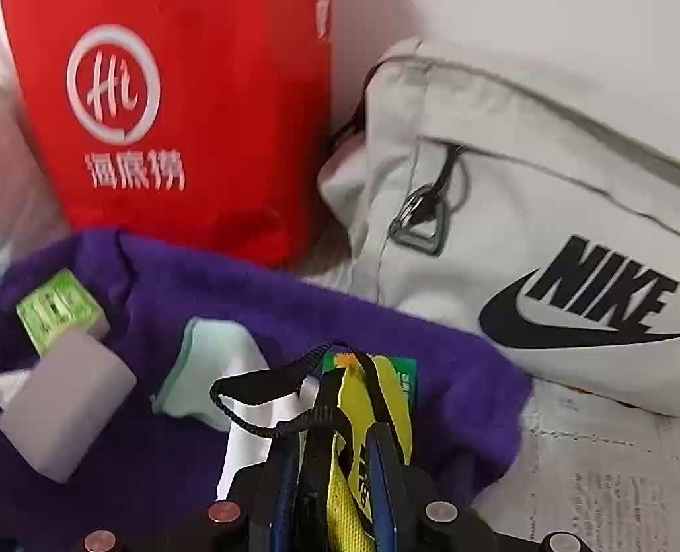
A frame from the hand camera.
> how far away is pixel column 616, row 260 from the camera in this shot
~18.6 cm
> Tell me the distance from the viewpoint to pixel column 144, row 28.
~18.8 cm
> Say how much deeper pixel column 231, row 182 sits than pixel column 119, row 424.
~4.9 cm
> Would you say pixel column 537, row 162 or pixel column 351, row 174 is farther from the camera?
Pixel column 351, row 174
